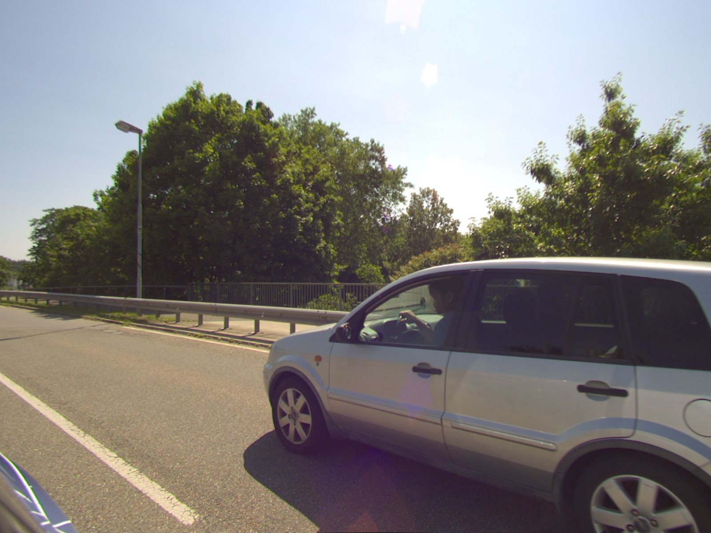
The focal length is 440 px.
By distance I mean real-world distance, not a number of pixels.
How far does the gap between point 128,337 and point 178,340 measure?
1733 millimetres

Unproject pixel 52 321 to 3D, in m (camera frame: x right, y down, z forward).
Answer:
(-10.47, 1.85, 15.91)

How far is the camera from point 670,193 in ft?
31.3

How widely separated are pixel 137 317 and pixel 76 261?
971 inches

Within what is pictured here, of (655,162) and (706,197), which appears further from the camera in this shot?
(706,197)

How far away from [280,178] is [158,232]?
20.9 feet

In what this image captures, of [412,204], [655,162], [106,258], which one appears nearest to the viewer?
[655,162]

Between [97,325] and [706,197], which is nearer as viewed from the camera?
[706,197]

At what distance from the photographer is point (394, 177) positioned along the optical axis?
39.5 m

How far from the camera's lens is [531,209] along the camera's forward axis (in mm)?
14131

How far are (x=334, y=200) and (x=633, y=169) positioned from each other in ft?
59.8

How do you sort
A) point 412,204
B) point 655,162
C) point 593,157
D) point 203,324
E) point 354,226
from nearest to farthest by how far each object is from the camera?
1. point 655,162
2. point 593,157
3. point 203,324
4. point 354,226
5. point 412,204

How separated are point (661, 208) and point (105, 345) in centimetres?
1279

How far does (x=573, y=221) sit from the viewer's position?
11.9 m

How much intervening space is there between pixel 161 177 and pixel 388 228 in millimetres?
23369

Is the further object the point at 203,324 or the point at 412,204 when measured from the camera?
the point at 412,204

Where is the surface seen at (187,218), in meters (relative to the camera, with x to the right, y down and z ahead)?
(-7.59, -2.14, 20.56)

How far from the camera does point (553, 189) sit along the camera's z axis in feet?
41.2

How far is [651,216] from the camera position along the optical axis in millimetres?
10994

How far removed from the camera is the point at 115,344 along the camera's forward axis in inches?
384

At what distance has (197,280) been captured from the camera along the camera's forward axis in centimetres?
2476

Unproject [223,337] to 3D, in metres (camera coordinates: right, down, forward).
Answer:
(-2.93, 1.54, 10.07)

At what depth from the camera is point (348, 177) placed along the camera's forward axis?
38.4 m
